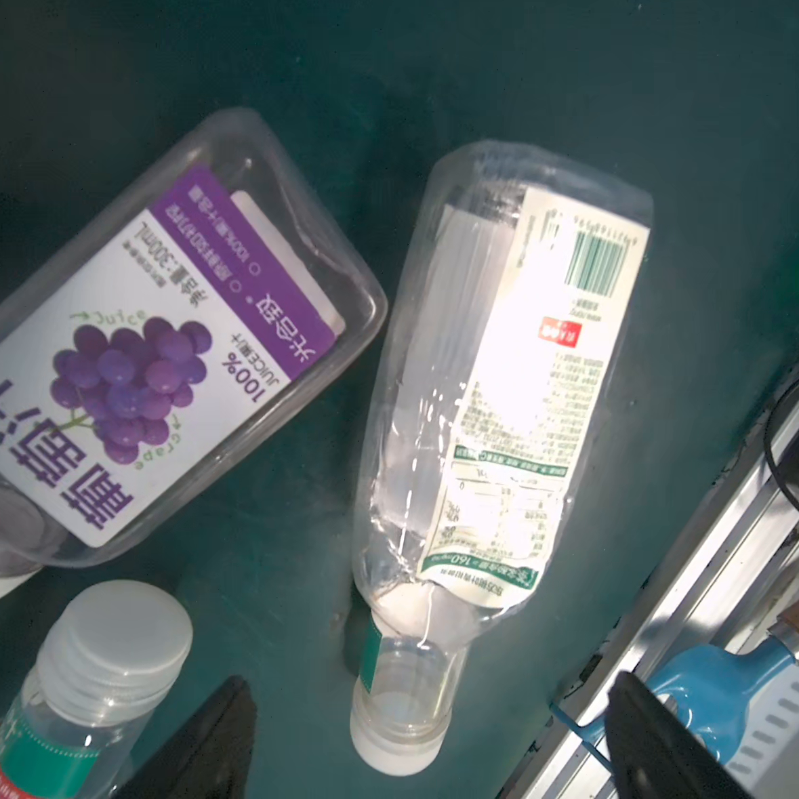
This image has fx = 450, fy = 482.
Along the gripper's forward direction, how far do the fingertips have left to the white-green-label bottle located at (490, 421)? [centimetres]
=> 5.4 cm.
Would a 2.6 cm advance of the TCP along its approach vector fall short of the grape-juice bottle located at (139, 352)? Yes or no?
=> Yes.
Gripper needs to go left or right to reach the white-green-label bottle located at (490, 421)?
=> Right.
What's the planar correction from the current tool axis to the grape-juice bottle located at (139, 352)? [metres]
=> 0.076 m to the left, 0.050 m up.
